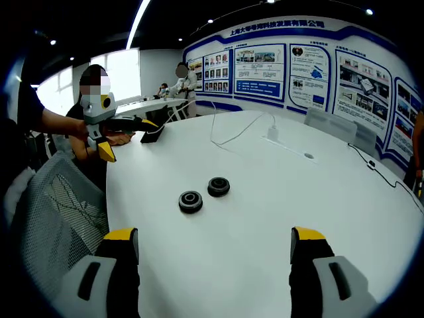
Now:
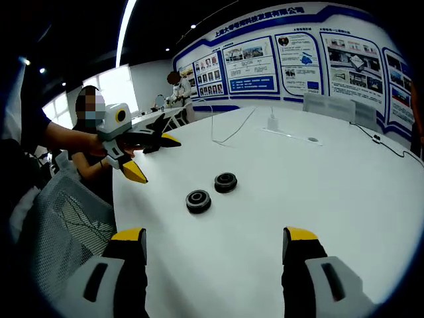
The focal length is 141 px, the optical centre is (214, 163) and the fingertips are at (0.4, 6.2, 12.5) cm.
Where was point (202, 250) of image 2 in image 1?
[191, 250]
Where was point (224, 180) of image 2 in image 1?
[218, 185]
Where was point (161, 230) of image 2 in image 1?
[152, 227]
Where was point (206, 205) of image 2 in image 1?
[198, 207]
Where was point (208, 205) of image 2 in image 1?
[200, 207]
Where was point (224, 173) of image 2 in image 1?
[219, 178]
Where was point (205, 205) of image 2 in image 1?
[197, 206]
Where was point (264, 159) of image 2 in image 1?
[259, 169]
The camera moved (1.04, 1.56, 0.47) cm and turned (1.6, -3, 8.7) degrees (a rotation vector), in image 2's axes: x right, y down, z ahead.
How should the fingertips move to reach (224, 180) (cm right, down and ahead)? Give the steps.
Same point in image 1: (218, 185)
Lens distortion: small
With the camera's turn undone = (218, 185) rotated by (-1.6, 3, -8.7) degrees = (229, 188)
Parallax in y = 188 - 180 = 8 px, too small to triangulate
Depth by eye: about 26.2 cm
Right of the camera = (x - centre x) * depth / focal length = (224 - 214) * 26.2 / 141 = 1.9 cm
Down from the camera = (y - centre y) * depth / focal length = (180 - 163) * 26.2 / 141 = 3.2 cm
From the fingertips = (right, down, depth) - fingertips = (1.9, 3.2, 26.2) - (0.4, 6.2, 12.5) = (1.5, -3.0, 13.7) cm
Between the fingers? no
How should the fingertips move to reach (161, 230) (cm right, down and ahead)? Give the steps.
Same point in image 1: (152, 227)
Lens distortion: too large to triangulate
Depth by eye: about 19.9 cm
Right of the camera: about -8.7 cm
Down from the camera: about 10.9 cm
From the fingertips = (right, down, depth) - fingertips = (-8.7, 10.9, 19.9) - (0.4, 6.2, 12.5) = (-9.1, 4.7, 7.4) cm
Between the fingers? no
